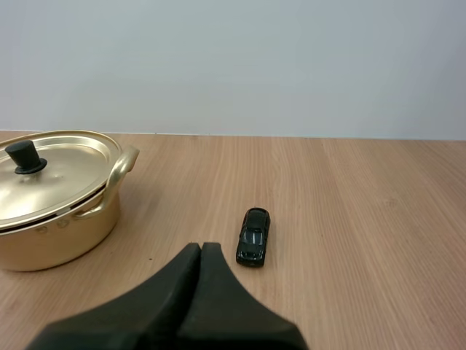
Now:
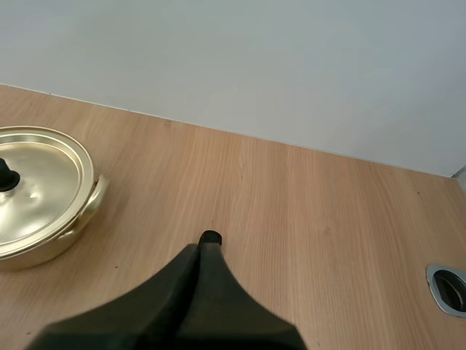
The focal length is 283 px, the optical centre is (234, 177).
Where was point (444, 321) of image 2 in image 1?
out of view
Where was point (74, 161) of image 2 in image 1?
[103, 153]
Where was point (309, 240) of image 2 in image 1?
[373, 211]
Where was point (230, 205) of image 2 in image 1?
[272, 191]
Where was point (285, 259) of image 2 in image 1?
[351, 233]
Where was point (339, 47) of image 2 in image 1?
[350, 14]
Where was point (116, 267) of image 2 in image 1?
[151, 259]
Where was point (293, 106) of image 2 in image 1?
[317, 91]
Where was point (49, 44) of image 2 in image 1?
[80, 80]
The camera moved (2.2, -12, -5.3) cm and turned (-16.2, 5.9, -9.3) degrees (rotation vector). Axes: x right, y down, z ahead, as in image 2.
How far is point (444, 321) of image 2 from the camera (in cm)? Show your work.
In image 1: out of view, so can't triangulate
Estimated depth ≈ 35.4 cm
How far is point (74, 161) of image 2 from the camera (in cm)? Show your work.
In image 1: (103, 153)
Lens distortion: small
With the camera's turn undone = (103, 153) rotated by (16.2, -5.9, 9.3) degrees = (66, 37)
Disparity in y = 37 − 161 = -124 px
Pixels from centre = 37 − 177 = -140 px
Depth = (focal length × move down − pixels from centre × move ahead) / disparity = (283 × (-12) − (-140) × (-5.3)) / (-124) = (-3396 − 742) / (-124) = -4138 / (-124) = 33.4 cm
